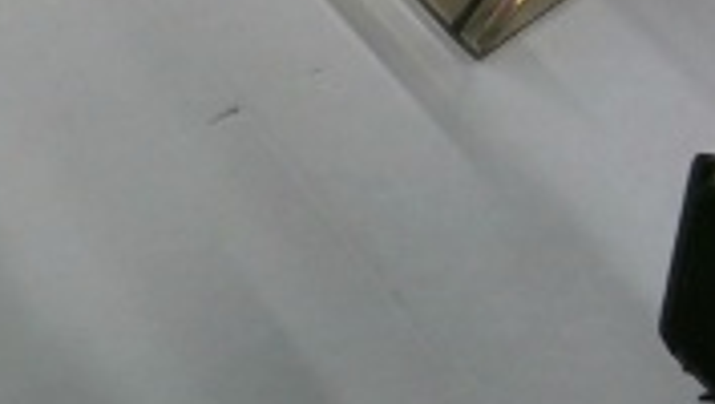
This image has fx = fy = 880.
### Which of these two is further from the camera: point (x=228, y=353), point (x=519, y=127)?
Point (x=519, y=127), I'd say.

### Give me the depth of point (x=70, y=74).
It's roughly 149 millimeters from the lens.

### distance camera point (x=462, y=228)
Around 159 millimeters.

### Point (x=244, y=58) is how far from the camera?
159 millimeters from the camera.

